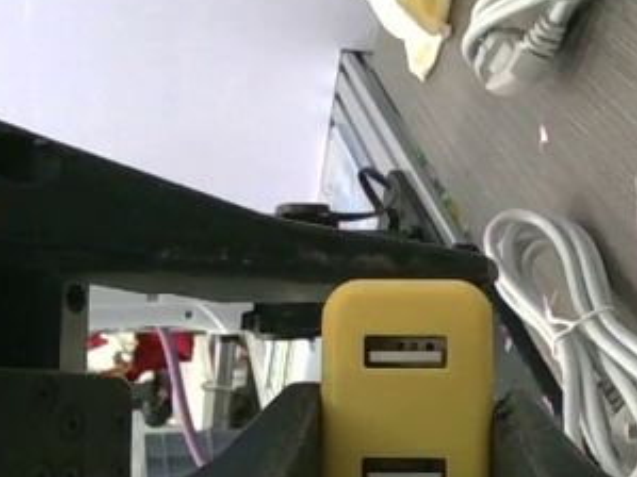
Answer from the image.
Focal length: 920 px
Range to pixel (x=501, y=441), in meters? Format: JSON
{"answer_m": 0.117}
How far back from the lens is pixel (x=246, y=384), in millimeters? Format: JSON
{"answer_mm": 1449}
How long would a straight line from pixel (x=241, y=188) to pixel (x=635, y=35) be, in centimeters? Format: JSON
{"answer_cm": 59.5}
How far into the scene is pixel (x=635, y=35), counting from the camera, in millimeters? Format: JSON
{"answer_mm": 412}
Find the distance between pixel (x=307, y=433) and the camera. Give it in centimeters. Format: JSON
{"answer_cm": 11.7}
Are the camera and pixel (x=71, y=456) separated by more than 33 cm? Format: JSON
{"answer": false}
